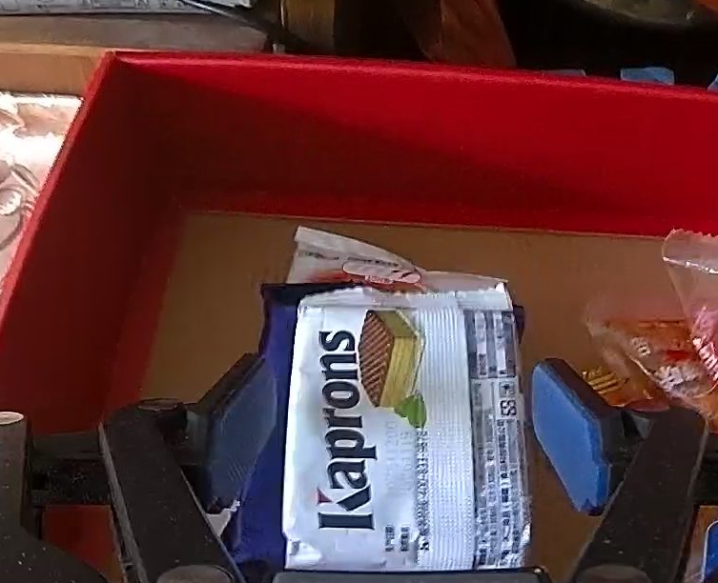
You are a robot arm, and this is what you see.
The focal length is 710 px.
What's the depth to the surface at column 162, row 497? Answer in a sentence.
That's 80 mm.

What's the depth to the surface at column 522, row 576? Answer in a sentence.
It's 65 mm away.

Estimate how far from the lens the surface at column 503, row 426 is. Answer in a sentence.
Its depth is about 169 mm.

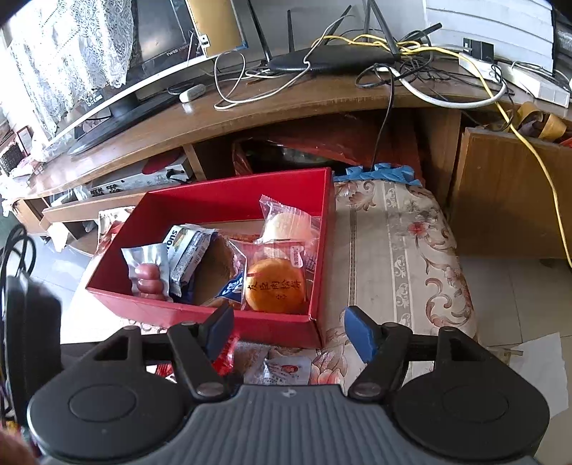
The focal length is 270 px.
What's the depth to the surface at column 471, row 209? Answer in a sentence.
That's 321 mm.

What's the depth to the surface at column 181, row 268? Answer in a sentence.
It's 276 mm away.

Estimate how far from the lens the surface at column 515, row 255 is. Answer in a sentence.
Its depth is about 350 mm.

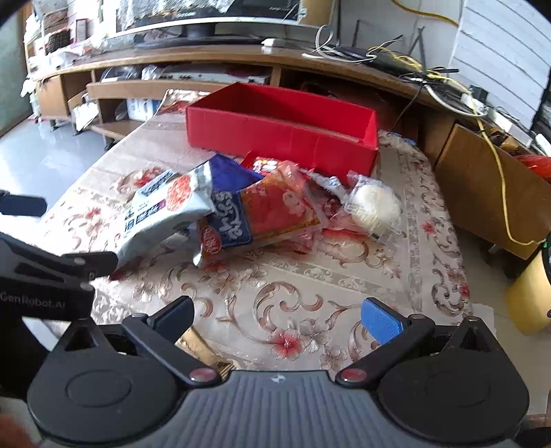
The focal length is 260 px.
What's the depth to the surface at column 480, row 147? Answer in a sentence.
That's 389 mm.

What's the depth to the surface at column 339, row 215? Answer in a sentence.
It's 272 mm away.

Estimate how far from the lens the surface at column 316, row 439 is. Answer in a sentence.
Its depth is about 37 mm.

